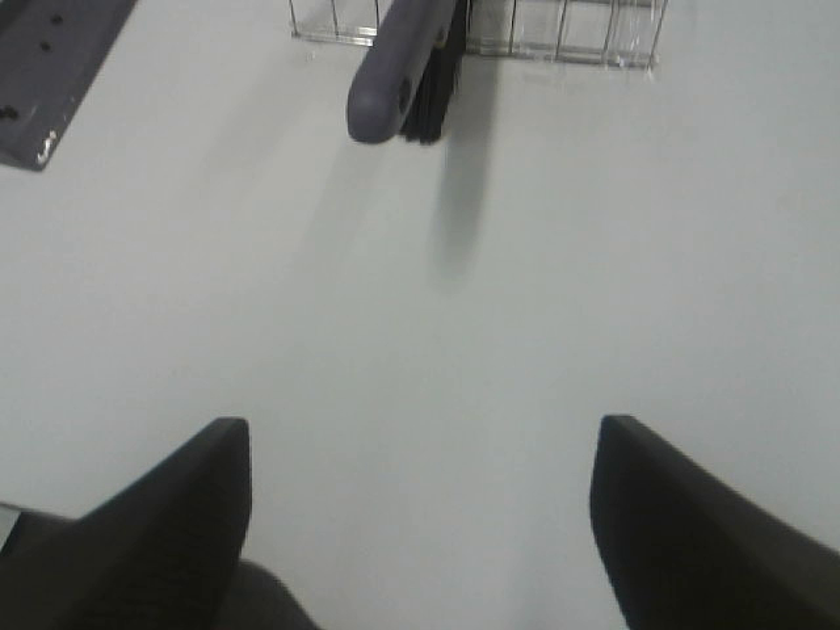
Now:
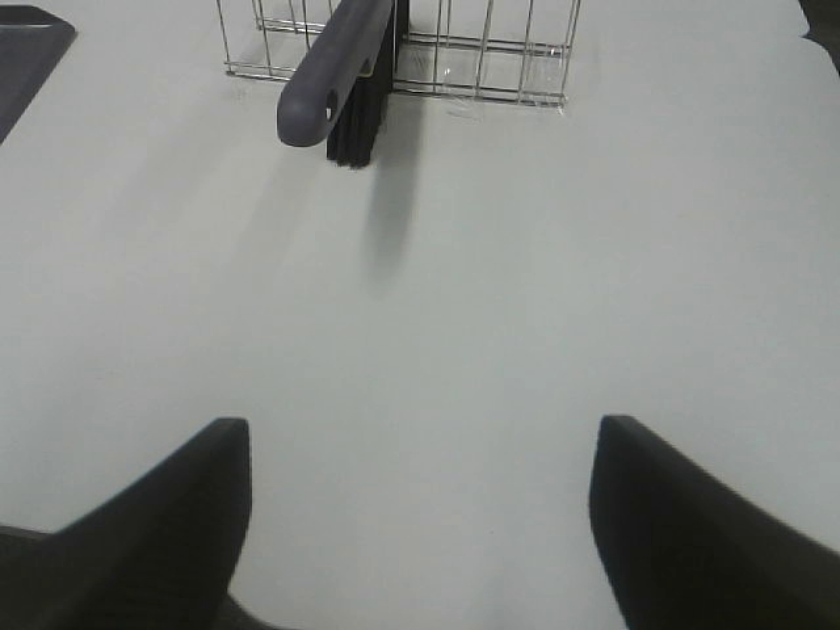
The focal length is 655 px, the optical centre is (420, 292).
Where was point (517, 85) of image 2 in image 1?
[602, 44]
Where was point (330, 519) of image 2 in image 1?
[398, 526]
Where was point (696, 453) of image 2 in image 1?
[791, 473]
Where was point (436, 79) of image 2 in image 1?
[513, 38]
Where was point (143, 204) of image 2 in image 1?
[210, 183]
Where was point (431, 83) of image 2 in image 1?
[507, 43]
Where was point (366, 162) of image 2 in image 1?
[437, 136]
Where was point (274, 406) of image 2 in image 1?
[342, 404]
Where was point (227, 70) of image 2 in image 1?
[293, 31]
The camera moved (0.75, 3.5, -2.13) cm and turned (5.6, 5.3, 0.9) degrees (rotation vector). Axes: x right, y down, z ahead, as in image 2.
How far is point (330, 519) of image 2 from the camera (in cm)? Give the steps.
Same point in image 1: (398, 526)
Lens distortion: small
Corrected for the turn = (398, 526) rotated by (-5.6, -5.3, -0.9) degrees = (339, 604)
Shift in y = 604 - 519 = 85 px
Pixels from centre = 604 - 292 = 312 px
Depth = (focal length * move down - pixels from centre * move ahead) / shift = (655 * 3.5 - 312 * (-2.13)) / 85 = (2292.5 - (-664.56)) / 85 = 2957.06 / 85 = 34.8 cm
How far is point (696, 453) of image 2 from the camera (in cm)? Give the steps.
Same point in image 1: (791, 473)
Lens distortion: small
Corrected for the turn = (791, 473) rotated by (-5.6, -5.3, -0.9) degrees = (728, 528)
Shift in y = 528 - 453 = 75 px
Pixels from centre = 528 - 292 = 236 px
Depth = (focal length * move down - pixels from centre * move ahead) / shift = (655 * 3.5 - 236 * (-2.13)) / 75 = (2292.5 - (-502.68)) / 75 = 2795.18 / 75 = 37.3 cm
